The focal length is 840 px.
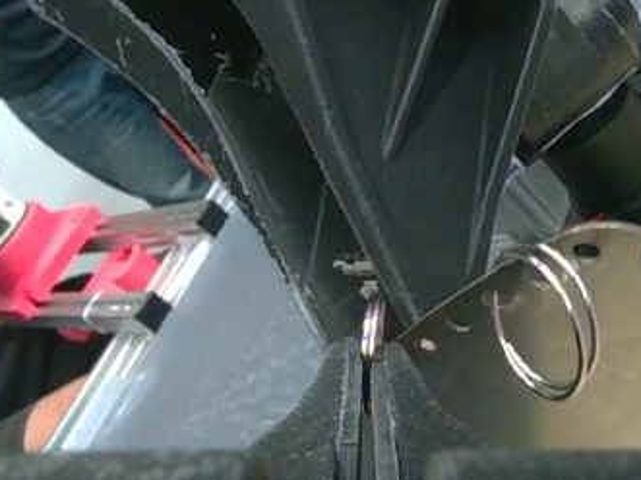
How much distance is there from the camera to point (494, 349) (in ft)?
0.493

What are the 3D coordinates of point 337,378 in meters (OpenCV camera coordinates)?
(0.002, 0.018, 0.110)

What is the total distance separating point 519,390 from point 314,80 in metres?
0.067

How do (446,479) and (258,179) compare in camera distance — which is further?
(258,179)

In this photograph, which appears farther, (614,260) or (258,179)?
(258,179)

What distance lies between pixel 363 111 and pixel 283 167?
0.027 meters

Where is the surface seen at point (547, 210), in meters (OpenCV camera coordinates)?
(0.135, -0.018, 0.493)

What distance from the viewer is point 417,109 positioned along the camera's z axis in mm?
162

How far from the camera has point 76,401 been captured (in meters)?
0.833

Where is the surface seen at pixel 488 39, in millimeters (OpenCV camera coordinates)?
(36, -43, 174)

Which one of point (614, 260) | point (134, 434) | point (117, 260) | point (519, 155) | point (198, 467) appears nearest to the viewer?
point (198, 467)

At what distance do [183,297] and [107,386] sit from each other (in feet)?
0.346

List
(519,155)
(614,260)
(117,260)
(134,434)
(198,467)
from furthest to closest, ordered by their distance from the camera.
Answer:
(117,260), (134,434), (519,155), (614,260), (198,467)

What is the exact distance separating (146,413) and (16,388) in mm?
444

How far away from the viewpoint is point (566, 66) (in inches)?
14.76

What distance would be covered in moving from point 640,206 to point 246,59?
322mm

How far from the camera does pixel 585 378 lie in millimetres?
151

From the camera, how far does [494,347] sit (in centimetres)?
15.0

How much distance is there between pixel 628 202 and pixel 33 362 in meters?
0.872

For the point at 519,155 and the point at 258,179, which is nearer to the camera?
the point at 258,179

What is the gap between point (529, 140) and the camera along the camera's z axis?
39.0cm

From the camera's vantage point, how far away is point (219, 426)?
62.2 centimetres

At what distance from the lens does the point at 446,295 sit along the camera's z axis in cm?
14.9
